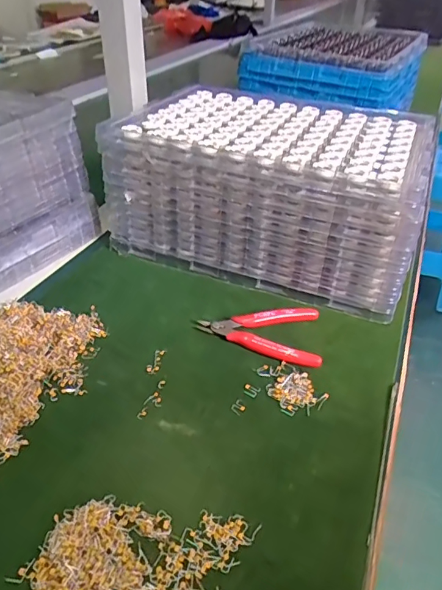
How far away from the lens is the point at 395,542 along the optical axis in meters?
0.970

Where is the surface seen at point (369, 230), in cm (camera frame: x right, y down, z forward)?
(14.3, -6.2, 44.8)

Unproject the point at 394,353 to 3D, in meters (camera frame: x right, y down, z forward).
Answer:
(0.177, 0.059, 0.475)

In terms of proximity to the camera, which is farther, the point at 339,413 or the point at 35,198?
the point at 35,198

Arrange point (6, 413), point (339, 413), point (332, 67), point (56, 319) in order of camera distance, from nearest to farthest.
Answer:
point (6, 413)
point (339, 413)
point (56, 319)
point (332, 67)

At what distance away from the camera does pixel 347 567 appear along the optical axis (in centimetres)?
30.3

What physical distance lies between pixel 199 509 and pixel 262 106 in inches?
19.99

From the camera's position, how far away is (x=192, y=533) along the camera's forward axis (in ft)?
1.032

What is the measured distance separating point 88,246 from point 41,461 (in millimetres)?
309

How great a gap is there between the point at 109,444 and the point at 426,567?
2.858 feet

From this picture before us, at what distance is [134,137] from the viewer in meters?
0.509

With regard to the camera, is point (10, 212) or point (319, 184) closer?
point (319, 184)

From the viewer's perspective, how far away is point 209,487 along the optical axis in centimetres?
34.2

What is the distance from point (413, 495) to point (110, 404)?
92.2 centimetres

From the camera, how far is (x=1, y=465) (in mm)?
347

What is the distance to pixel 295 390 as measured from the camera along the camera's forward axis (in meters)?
0.415

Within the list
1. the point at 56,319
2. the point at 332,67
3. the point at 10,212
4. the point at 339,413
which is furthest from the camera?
the point at 332,67

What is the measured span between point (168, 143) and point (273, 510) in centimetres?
36.8

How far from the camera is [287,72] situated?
817 mm

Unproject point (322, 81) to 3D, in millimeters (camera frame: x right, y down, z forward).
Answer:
(170, -358, 783)

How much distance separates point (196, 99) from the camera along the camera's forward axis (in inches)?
25.33

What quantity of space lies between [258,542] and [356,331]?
25.2 cm

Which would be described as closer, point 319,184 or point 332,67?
point 319,184
